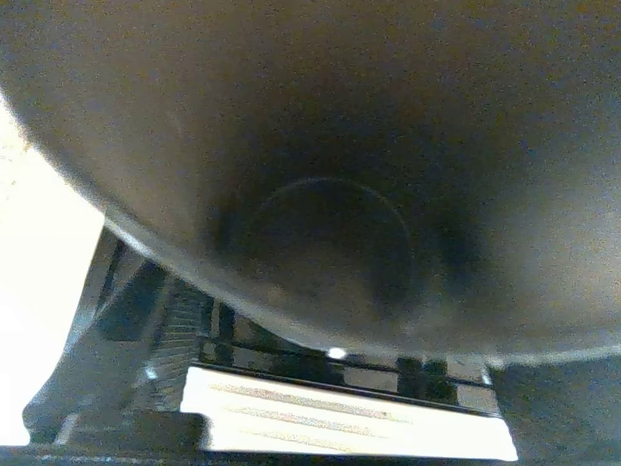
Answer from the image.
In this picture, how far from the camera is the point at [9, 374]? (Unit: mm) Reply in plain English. Depth: 182 mm.
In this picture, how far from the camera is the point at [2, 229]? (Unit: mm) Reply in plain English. Depth: 199 mm.
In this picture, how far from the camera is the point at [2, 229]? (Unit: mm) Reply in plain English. Depth: 199 mm.
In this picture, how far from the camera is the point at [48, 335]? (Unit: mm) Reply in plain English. Depth: 189 mm.
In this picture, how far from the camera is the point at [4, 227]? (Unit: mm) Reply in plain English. Depth: 200 mm.
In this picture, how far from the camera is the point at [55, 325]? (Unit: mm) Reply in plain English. Depth: 191 mm.
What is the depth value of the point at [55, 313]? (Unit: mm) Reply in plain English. I'd estimate 193 mm.
